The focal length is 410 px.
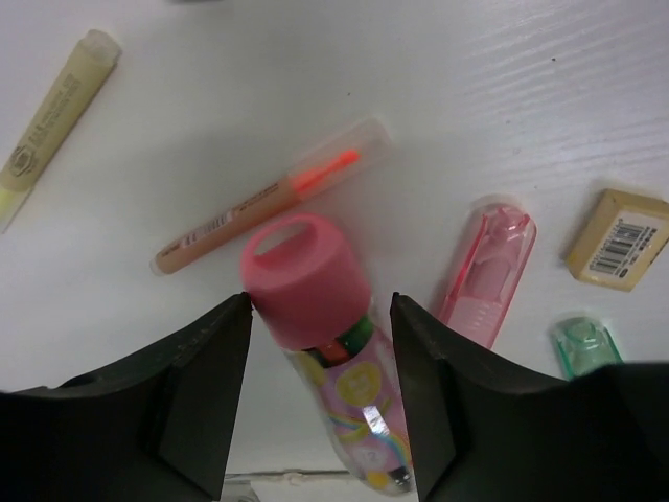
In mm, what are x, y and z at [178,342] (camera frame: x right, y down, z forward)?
(-38, 22, 97)

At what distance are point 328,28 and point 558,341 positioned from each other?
0.513 ft

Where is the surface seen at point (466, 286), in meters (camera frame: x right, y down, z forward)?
(0.052, 0.014, 0.165)

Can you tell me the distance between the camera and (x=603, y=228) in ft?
0.465

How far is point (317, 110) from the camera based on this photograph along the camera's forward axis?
14.5 centimetres

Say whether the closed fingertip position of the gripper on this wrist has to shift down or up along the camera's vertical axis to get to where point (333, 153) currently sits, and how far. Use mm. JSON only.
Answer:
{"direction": "up", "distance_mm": 55}

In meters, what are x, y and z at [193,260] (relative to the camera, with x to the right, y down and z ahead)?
(-0.065, 0.004, 0.183)

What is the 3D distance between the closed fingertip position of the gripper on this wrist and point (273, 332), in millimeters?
22

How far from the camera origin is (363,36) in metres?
0.131

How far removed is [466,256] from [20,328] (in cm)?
24.8

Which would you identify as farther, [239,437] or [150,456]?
[239,437]

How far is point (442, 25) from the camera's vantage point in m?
0.126

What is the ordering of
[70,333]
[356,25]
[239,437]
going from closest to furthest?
[356,25] < [70,333] < [239,437]

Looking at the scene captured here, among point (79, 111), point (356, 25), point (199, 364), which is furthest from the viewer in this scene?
point (79, 111)

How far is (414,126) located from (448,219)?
39mm

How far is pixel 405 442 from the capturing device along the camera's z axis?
0.569ft

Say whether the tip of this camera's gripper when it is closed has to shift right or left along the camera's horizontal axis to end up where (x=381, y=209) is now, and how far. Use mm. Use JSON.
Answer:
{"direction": "right", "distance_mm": 23}

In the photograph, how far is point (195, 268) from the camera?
190 mm

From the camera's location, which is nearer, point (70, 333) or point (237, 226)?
point (237, 226)

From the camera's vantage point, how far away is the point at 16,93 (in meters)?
0.158

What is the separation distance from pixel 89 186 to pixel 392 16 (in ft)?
0.464

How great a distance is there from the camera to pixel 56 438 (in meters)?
0.050

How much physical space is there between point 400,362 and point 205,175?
0.105 metres

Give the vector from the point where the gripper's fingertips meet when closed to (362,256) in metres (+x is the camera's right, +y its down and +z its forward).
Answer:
(0.017, -0.016, 0.024)

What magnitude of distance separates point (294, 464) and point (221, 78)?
23.2 cm

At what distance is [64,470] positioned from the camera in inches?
2.09
